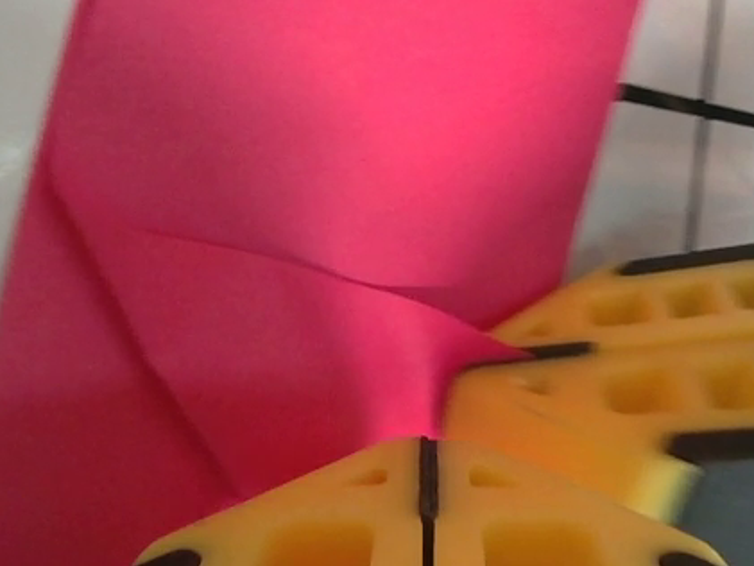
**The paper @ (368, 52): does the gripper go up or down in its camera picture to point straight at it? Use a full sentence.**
In this camera frame, the fingers aim at the paper @ (368, 52) once they move up.

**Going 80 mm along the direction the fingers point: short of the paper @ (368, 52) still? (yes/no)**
no

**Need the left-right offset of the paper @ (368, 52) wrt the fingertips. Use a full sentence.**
Laterally, the paper @ (368, 52) lies away from the gripper tips by 9 mm left.

